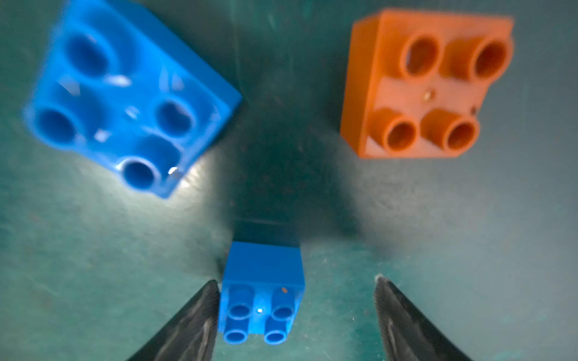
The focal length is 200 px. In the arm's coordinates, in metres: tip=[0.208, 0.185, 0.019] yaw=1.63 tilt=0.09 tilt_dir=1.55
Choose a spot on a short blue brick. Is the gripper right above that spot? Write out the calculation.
Short blue brick: pixel (261, 293)
Spot straight below the gripper: (294, 292)
Error right in the image: about -0.014 m
Error up in the image: about 0.014 m
Image right, in the arm's axes = (cos(yaw), sin(yaw)) = (cos(1.63), sin(1.63)) = (-0.059, 0.998)
Image up, in the arm's axes = (-sin(yaw), cos(yaw)) = (-0.998, -0.059)
Move = error right * image right + error up * image up = -0.014 * (-0.059, 0.998) + 0.014 * (-0.998, -0.059) = (-0.013, -0.015) m
Target = tip + move = (0.208, 0.185) + (-0.013, -0.015) = (0.195, 0.170) m
Distance to move = sqrt((-0.013)^2 + (-0.015)^2) = 0.01985 m
Lined up (within 0.02 m)? 0.01985 < 0.02, so yes
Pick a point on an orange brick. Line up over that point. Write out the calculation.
Orange brick: pixel (422, 84)
Spot straight below the gripper: (294, 292)
Error right in the image: about 0.031 m
Error up in the image: about 0.084 m
Image right, in the arm's axes = (cos(yaw), sin(yaw)) = (cos(1.63), sin(1.63)) = (-0.059, 0.998)
Image up, in the arm's axes = (-sin(yaw), cos(yaw)) = (-0.998, -0.059)
Move = error right * image right + error up * image up = 0.031 * (-0.059, 0.998) + 0.084 * (-0.998, -0.059) = (-0.086, 0.026) m
Target = tip + move = (0.208, 0.185) + (-0.086, 0.026) = (0.122, 0.211) m
Distance to move = sqrt((-0.086)^2 + 0.026^2) = 0.090 m
Lined up already (within 0.02 m)? 0.090 >= 0.02, so no
